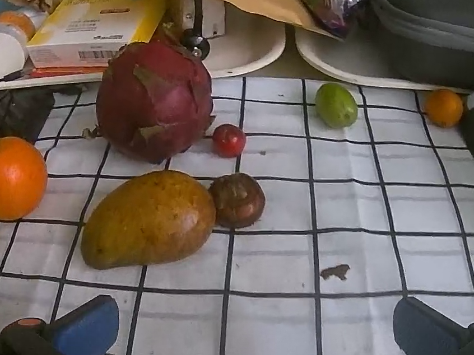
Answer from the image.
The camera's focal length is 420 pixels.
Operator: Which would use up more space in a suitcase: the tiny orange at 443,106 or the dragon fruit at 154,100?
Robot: the dragon fruit
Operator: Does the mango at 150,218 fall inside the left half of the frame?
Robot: yes
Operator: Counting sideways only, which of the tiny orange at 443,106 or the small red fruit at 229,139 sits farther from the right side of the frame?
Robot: the small red fruit
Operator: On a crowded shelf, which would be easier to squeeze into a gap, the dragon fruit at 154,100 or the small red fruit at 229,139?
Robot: the small red fruit
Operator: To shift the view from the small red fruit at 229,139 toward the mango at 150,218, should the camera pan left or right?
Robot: left
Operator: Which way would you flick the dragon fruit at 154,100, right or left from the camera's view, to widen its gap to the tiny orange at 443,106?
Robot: left
